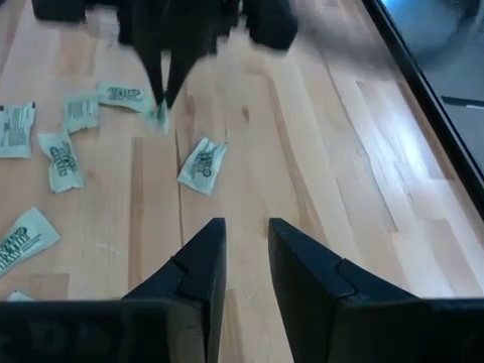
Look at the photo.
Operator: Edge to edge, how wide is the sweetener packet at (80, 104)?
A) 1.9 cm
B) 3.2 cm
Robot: B
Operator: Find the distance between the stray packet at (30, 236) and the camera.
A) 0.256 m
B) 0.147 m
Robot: A
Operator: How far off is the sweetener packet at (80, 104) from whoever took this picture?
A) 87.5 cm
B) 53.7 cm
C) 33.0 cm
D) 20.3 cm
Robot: C
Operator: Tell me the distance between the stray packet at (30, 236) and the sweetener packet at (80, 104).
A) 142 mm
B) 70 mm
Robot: A
